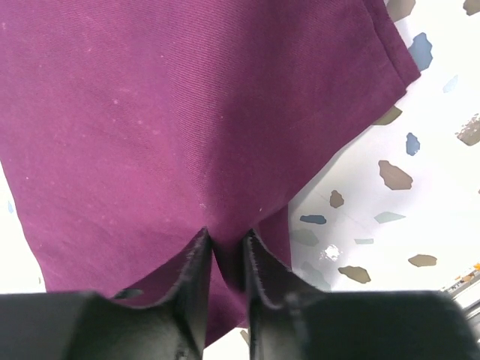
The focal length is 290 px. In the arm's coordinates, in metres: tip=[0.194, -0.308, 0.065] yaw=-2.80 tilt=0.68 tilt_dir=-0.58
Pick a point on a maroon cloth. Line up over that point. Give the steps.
Maroon cloth: at (160, 119)
Going straight down, the gripper lands at: (228, 230)
Error right in the picture: about -0.033 m
Error up in the picture: about 0.054 m
Picture right, in the arm's axes = (cos(yaw), sin(yaw)) = (cos(-2.80), sin(-2.80)) = (-0.942, -0.335)
Picture up, in the arm's axes = (-sin(yaw), cos(yaw)) = (0.335, -0.942)
Move = error right * picture right + error up * picture up = -0.033 * (-0.942, -0.335) + 0.054 * (0.335, -0.942) = (0.049, -0.040) m
Target = tip + move = (0.194, -0.308) + (0.049, -0.040) = (0.243, -0.348) m
Length of the move = sqrt(0.049^2 + (-0.040)^2) = 0.063 m
Lined up to begin with (within 0.02 m)? 0.063 >= 0.02, so no
